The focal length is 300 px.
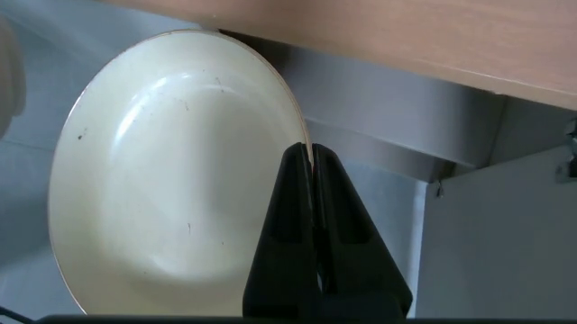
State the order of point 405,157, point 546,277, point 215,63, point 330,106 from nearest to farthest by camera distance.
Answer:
point 215,63, point 546,277, point 330,106, point 405,157

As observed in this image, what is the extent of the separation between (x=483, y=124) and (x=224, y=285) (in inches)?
20.71

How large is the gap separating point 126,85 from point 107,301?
0.12m

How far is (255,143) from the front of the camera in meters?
0.15

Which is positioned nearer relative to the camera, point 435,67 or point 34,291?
point 435,67

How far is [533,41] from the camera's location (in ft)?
0.57

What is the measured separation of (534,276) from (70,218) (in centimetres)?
42.9

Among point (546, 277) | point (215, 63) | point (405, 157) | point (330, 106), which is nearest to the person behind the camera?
point (215, 63)

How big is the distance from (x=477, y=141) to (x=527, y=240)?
21.0cm

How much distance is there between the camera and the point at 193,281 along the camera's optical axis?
0.16 metres

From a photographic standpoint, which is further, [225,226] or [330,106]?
[330,106]

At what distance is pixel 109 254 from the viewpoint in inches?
6.40

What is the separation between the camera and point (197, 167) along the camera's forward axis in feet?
0.54

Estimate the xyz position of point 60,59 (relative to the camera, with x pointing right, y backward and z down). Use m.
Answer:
(-0.446, -0.572, -0.200)

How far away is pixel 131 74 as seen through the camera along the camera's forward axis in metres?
0.16

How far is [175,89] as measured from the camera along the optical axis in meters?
0.17

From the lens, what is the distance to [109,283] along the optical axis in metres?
0.15

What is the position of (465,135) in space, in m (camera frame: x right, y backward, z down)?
(0.309, -0.510, -0.046)

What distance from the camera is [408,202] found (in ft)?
2.81

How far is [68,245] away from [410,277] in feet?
2.90

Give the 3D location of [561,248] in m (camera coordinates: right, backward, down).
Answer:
(0.270, -0.289, 0.086)

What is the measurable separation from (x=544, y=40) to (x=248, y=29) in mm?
186

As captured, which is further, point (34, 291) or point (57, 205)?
point (34, 291)
